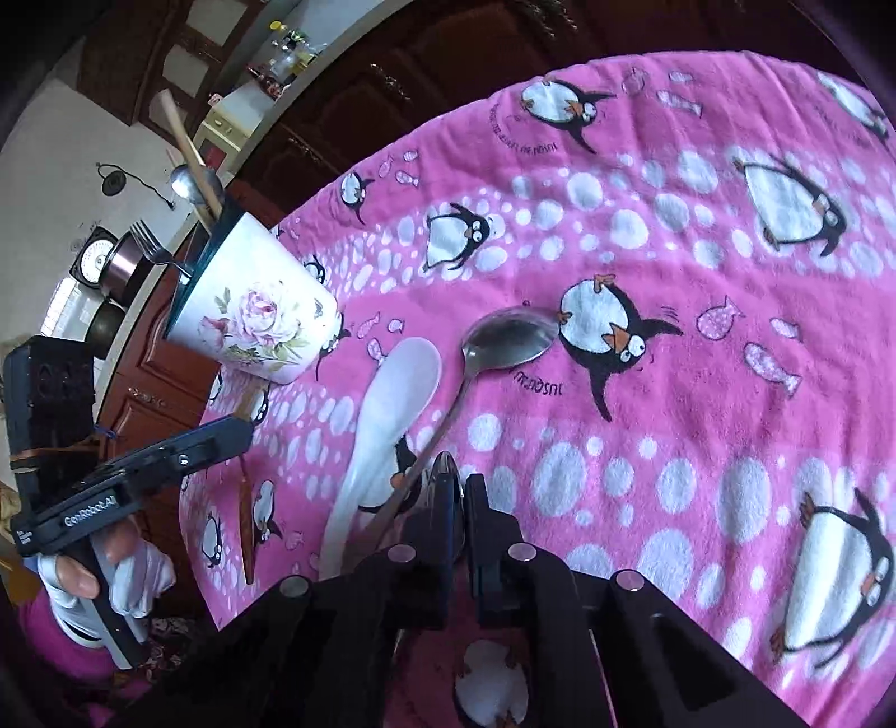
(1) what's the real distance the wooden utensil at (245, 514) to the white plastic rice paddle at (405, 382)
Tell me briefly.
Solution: Around 170 millimetres.
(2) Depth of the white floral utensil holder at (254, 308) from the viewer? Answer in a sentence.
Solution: The depth is 204 millimetres.
